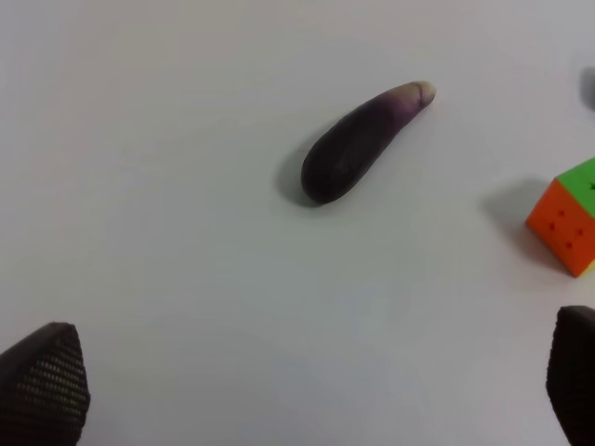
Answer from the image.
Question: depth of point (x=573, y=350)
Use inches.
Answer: Maybe 4.4 inches.

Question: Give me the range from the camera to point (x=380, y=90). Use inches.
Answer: 14.3 inches, roughly.

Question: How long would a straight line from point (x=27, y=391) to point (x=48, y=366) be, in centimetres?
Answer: My estimate is 0.7 centimetres.

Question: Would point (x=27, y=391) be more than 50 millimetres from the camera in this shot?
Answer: yes

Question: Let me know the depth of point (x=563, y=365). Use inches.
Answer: I'd estimate 4.5 inches.

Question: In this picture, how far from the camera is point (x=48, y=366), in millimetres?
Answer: That's 104 millimetres.

